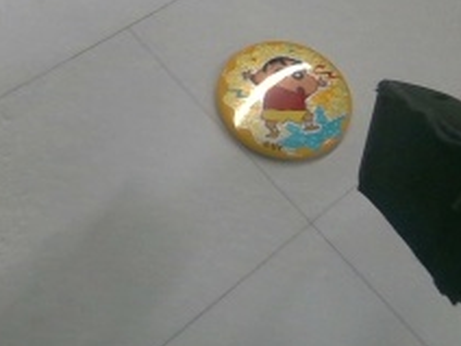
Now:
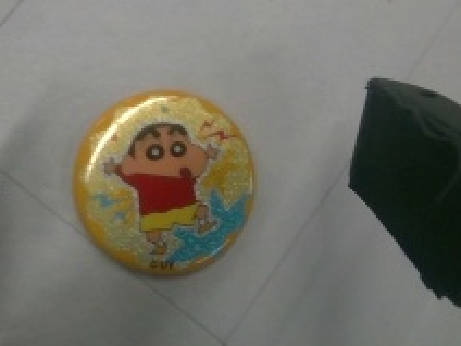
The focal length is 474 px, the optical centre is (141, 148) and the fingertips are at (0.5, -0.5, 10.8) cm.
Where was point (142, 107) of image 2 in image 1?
[275, 46]
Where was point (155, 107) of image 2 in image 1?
[284, 48]
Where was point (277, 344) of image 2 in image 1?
[356, 237]
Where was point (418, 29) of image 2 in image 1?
out of view
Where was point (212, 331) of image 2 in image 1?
[301, 210]
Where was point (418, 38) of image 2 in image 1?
out of view
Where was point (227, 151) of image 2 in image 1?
[332, 85]
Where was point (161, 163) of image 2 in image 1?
[285, 80]
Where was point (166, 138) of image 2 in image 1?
[290, 66]
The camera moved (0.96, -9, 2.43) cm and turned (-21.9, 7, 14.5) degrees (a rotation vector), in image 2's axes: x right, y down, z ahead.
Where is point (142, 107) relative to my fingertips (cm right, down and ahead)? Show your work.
In image 1: (275, 46)
Lens distortion: small
Corrected for the turn = (275, 46) rotated by (21.9, -7, -14.5) degrees = (174, -195)
Parallax in y = -195 - 107 = -302 px
Pixels from centre = -195 - 148 = -343 px
Depth = (focal length × move down - pixels from centre × move ahead) / parallax = (474 × (-9) - (-343) × 2.43) / (-302) = (-4266 - (-833.49)) / (-302) = -3432.51 / (-302) = 11.4 cm
Right of the camera = (x - centre x) × depth / focal length = (142 - 141) × 11.4 / 474 = 0.0 cm
Down from the camera = (y - centre y) × depth / focal length = (107 - 148) × 11.4 / 474 = -1.0 cm
From the fingertips = (right, down, depth) - fingertips = (0.0, -1.0, 11.4) - (0.5, -0.5, 10.8) = (-0.5, -0.5, 0.6) cm
Between the fingers? maybe
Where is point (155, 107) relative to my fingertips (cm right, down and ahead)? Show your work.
In image 1: (284, 48)
Lens distortion: small
Corrected for the turn = (284, 48) rotated by (21.9, -7, -14.5) degrees = (184, -195)
Parallax in y = -195 - 107 = -302 px
Pixels from centre = -195 - 148 = -343 px
Depth = (focal length × move down - pixels from centre × move ahead) / parallax = (474 × (-9) - (-343) × 2.43) / (-302) = (-4266 - (-833.49)) / (-302) = -3432.51 / (-302) = 11.4 cm
Right of the camera = (x - centre x) × depth / focal length = (155 - 141) × 11.4 / 474 = 0.3 cm
Down from the camera = (y - centre y) × depth / focal length = (107 - 148) × 11.4 / 474 = -1.0 cm
From the fingertips = (right, down, depth) - fingertips = (0.3, -1.0, 11.4) - (0.5, -0.5, 10.8) = (-0.2, -0.5, 0.6) cm
Between the fingers? maybe
